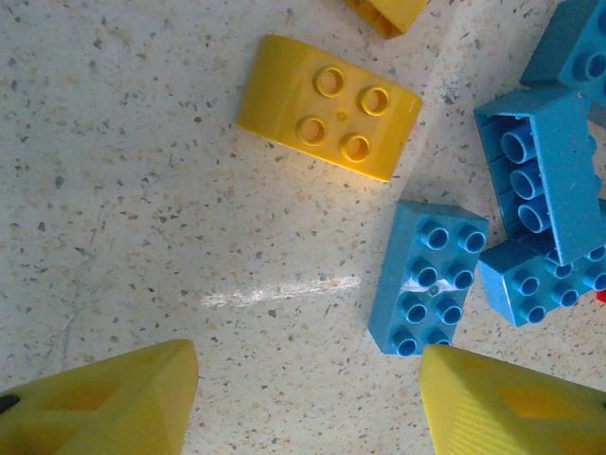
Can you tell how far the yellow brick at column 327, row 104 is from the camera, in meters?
Depth: 0.118 m.
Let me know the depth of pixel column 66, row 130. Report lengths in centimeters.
Its depth is about 12.6 cm.
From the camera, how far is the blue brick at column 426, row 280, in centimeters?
Estimated at 14.4 cm.
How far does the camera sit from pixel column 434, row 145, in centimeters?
I'd say 15.0 cm.
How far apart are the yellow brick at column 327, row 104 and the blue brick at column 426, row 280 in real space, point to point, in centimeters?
I'd say 7.7 cm.
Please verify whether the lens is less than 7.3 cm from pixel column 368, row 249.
No.
